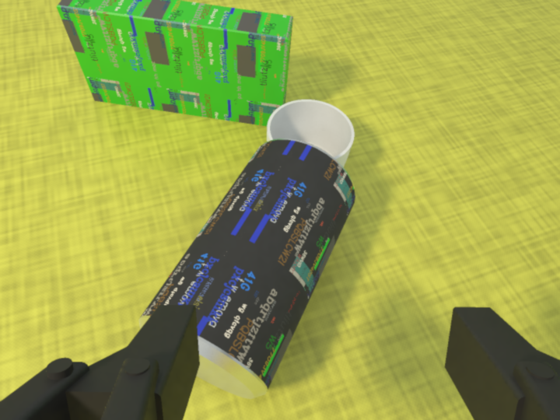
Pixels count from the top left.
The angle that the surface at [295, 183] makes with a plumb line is 82 degrees.
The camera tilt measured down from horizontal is 56 degrees.
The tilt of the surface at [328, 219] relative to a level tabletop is 52 degrees.
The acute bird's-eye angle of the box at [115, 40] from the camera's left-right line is 8 degrees.
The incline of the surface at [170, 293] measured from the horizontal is 38 degrees.
